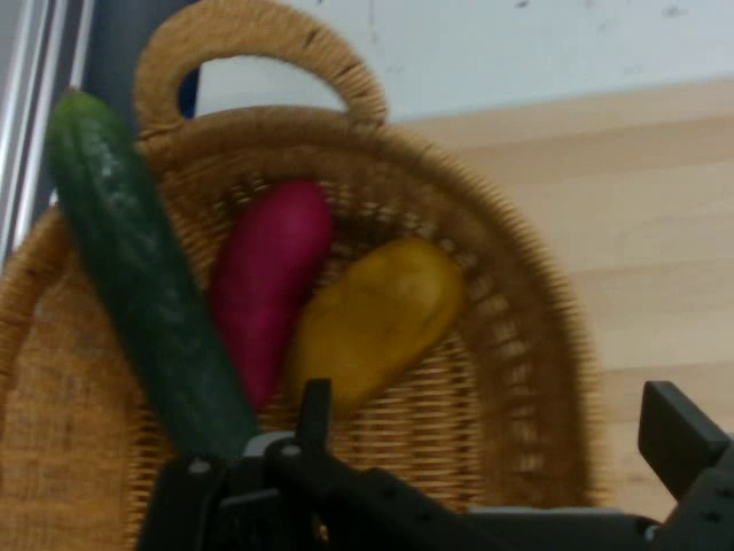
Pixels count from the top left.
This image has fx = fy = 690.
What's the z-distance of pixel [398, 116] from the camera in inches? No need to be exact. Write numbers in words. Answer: Fifteen inches
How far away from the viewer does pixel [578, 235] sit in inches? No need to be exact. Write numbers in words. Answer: Fourteen inches
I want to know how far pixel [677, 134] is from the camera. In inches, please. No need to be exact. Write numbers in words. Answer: Fourteen inches
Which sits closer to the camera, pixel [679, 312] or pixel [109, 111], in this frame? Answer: Pixel [109, 111]
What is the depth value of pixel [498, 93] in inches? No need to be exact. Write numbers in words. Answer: Fifteen inches
